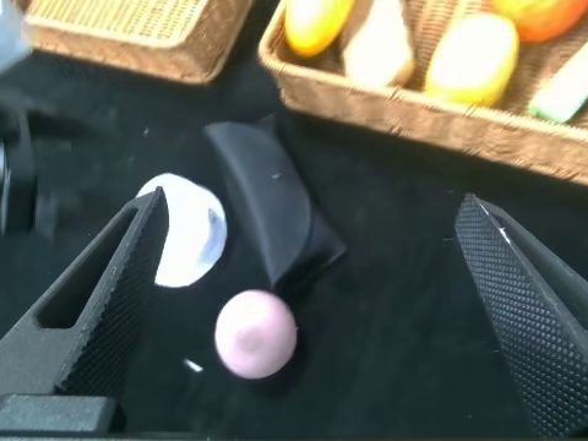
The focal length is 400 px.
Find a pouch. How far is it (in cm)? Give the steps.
Location: (266, 201)
Edges: (239, 124), (312, 278)
Span in the image = sqrt((312 - 239)**2 + (278 - 124)**2) = 170 px
Real span ~ 16.0 cm
Distance from the camera = focal length * real span / span in the image = 400 * 16.0 / 170 = 37.6 cm
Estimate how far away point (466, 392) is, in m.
0.289
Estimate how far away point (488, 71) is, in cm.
29.2
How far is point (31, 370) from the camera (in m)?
0.072
